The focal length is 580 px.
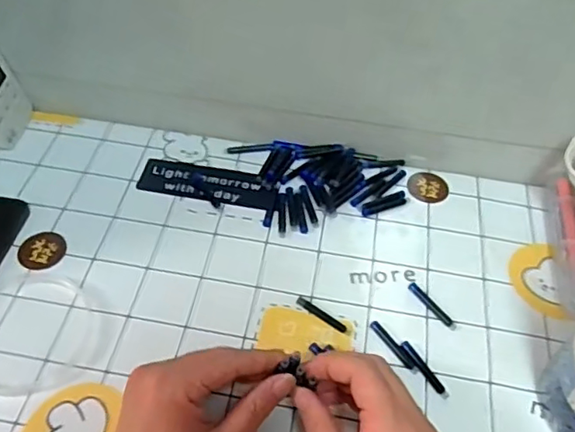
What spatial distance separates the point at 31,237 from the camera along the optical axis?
51.5cm

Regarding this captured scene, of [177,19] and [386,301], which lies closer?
[386,301]

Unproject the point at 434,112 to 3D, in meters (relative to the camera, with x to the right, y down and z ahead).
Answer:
(0.145, -0.102, 0.572)

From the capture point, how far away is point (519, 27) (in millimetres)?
497

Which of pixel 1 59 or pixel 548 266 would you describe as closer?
pixel 548 266

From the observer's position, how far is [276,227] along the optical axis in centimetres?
53.8

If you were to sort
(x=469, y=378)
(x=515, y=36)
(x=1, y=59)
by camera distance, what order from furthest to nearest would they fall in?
(x=1, y=59)
(x=515, y=36)
(x=469, y=378)

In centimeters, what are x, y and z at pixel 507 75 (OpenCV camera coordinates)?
(20.3, -12.9, 53.4)

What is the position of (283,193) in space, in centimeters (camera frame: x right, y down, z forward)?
(-0.4, -2.2, 56.4)

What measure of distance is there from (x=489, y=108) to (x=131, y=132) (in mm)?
366

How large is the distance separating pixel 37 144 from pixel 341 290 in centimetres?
35.2

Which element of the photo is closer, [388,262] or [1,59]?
[388,262]

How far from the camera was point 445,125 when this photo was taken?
1.900ft

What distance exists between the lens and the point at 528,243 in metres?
0.537

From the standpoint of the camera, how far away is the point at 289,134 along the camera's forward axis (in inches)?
23.63

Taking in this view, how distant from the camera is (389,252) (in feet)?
1.727

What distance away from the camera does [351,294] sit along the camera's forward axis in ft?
1.620

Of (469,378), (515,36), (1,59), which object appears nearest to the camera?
(469,378)

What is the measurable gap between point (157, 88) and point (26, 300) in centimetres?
24.8

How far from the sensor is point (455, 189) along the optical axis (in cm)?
58.4

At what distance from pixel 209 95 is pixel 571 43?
33.7 centimetres

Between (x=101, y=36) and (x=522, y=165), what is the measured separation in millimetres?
437

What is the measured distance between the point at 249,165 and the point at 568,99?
0.307 meters
